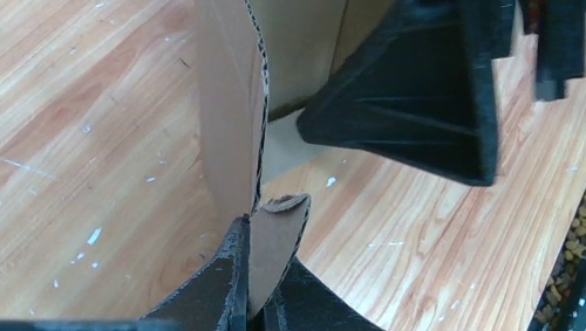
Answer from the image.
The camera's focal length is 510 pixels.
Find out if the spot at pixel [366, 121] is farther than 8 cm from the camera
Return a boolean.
true

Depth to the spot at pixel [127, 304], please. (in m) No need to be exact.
0.22

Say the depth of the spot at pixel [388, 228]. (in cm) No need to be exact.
28

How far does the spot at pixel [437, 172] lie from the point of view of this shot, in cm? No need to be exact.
18

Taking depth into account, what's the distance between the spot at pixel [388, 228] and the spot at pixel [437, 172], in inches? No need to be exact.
4

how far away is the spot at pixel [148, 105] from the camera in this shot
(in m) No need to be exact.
0.26

